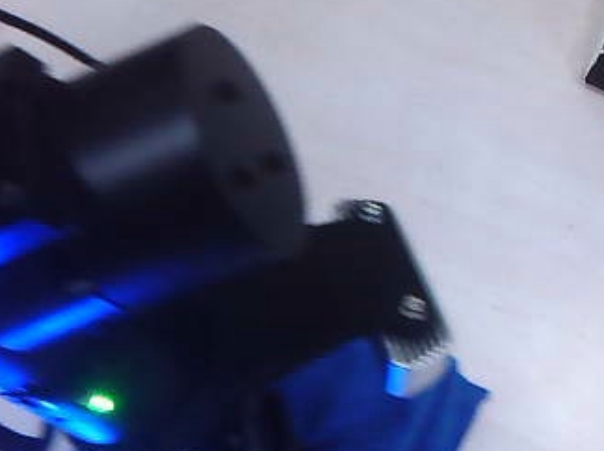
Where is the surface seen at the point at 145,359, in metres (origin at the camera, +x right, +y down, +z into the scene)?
(-0.046, 0.040, 0.255)

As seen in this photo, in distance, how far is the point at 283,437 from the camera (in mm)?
296

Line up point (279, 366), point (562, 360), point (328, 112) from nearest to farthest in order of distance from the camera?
point (279, 366) < point (562, 360) < point (328, 112)

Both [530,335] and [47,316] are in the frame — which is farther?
[530,335]

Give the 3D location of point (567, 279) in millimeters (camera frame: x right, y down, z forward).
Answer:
(134, 27, 416)

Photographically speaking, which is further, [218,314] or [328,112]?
[328,112]

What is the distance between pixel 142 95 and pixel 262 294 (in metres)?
0.098

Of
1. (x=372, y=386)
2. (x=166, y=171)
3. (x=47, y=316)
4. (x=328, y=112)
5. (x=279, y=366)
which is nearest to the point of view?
(x=166, y=171)

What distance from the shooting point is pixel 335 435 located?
36.0 centimetres

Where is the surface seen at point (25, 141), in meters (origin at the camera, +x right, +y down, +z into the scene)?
(-0.058, -0.018, 0.188)

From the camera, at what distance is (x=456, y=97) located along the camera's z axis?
1.482ft

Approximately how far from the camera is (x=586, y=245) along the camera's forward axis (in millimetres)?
423

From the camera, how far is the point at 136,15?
46.3 centimetres

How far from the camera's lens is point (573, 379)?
39.7 centimetres

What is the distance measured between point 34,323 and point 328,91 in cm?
27.0

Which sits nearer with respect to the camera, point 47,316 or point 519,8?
point 47,316

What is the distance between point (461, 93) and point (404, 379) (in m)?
0.225

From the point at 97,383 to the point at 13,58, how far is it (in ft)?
0.318

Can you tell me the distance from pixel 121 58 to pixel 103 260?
46 millimetres

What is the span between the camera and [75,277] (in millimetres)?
200

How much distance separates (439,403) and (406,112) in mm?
162

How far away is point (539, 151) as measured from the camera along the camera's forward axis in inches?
17.39

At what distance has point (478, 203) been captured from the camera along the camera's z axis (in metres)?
0.430
